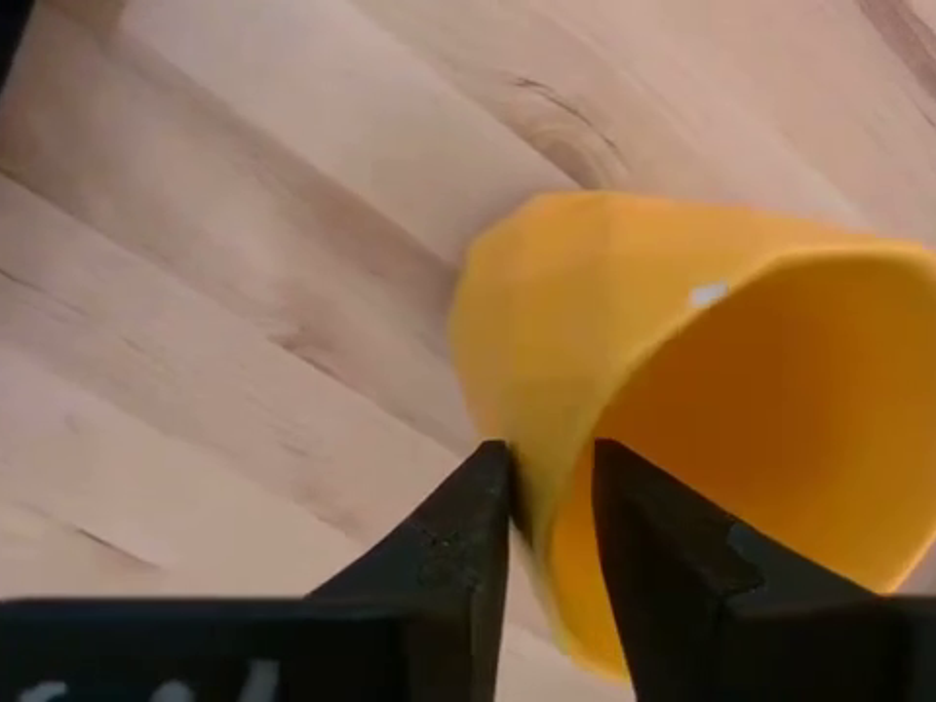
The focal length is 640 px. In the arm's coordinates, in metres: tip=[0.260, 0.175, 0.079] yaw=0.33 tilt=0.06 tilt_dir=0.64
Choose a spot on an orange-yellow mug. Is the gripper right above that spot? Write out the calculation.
Orange-yellow mug: pixel (755, 342)
Where the gripper would land: (521, 318)
Gap right in the image ~ 0.049 m
Gap up in the image ~ 0.008 m (measured in the arm's xy plane; from this camera angle, the point appears below the landing spot)
Image right, in the arm's axes = (cos(yaw), sin(yaw)) = (cos(0.33), sin(0.33)) = (0.946, 0.324)
Image up, in the arm's axes = (-sin(yaw), cos(yaw)) = (-0.324, 0.946)
Move = gap right * image right + gap up * image up = 0.049 * (0.946, 0.324) + 0.008 * (-0.324, 0.946) = (0.044, 0.023) m
Goal = tip + move = (0.260, 0.175) + (0.044, 0.023) = (0.304, 0.198) m
Distance to move = sqrt(0.044**2 + 0.023**2) = 0.050 m
Lined up (within 0.02 m)? 0.050 >= 0.02, so no
